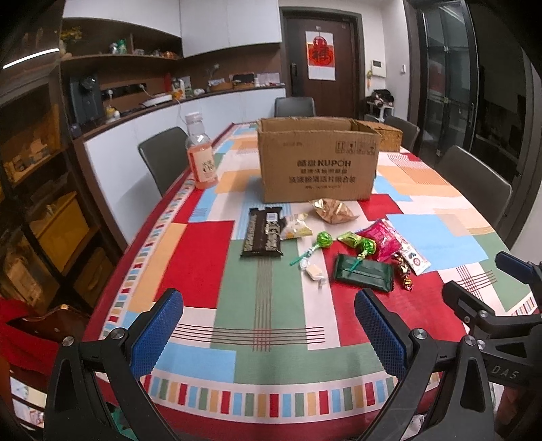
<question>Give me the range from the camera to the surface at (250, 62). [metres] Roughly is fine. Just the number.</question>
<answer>1.8</answer>
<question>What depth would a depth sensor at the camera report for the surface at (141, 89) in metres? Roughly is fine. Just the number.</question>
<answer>1.3</answer>
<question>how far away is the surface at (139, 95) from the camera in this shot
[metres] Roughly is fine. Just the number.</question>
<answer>1.3</answer>
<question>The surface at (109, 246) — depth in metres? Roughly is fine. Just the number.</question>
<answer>0.9</answer>
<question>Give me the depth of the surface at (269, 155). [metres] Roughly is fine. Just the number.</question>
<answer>0.4</answer>
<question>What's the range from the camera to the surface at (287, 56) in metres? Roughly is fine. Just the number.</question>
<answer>1.8</answer>
